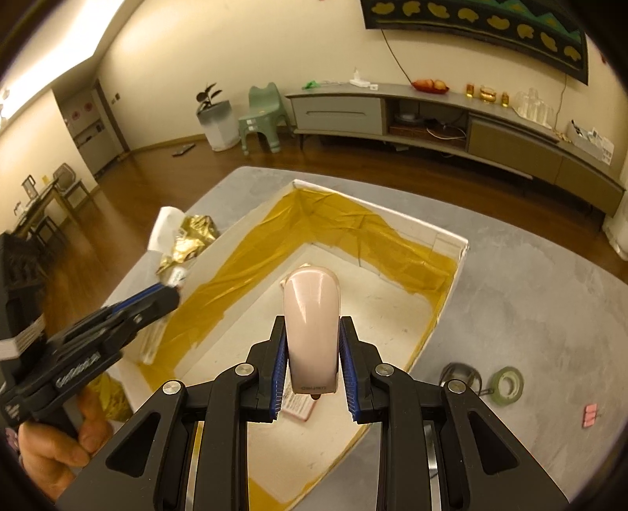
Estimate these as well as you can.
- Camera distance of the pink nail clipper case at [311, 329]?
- 0.09 metres
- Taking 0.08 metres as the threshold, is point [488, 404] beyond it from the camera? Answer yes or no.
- Yes
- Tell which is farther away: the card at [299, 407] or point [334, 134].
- Point [334, 134]
